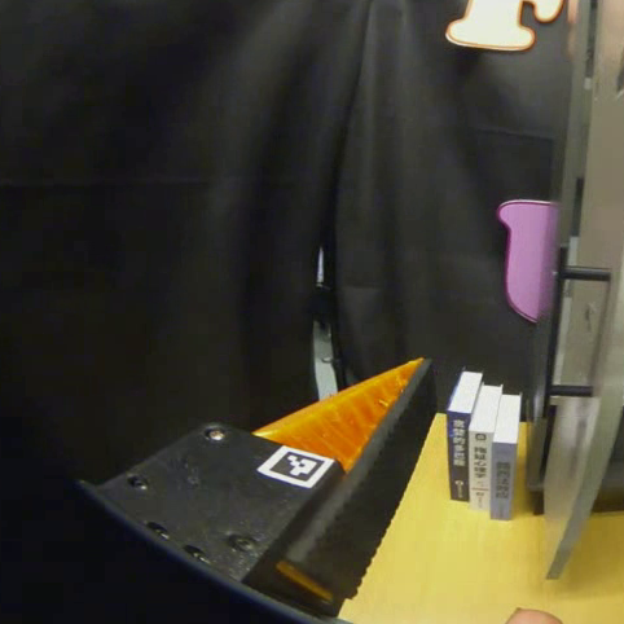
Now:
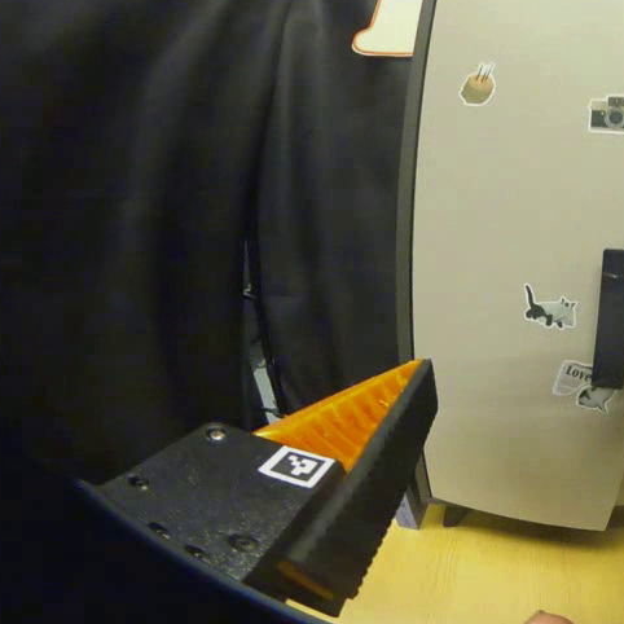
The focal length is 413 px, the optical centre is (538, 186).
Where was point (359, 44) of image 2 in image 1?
[453, 34]
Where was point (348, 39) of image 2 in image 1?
[440, 28]
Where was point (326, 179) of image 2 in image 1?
[414, 167]
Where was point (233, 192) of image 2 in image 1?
[318, 177]
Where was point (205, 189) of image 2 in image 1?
[292, 174]
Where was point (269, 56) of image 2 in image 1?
[357, 38]
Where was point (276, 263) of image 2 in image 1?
[355, 252]
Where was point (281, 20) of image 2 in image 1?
[367, 2]
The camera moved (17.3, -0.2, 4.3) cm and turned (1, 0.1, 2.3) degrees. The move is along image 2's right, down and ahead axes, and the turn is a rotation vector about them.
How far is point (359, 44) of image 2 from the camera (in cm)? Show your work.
Match in image 1: (453, 34)
Lens distortion: too large to triangulate
Depth ≈ 72.9 cm
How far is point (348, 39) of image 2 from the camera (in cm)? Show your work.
Match in image 1: (440, 28)
Lens distortion: too large to triangulate
Depth ≈ 74.4 cm
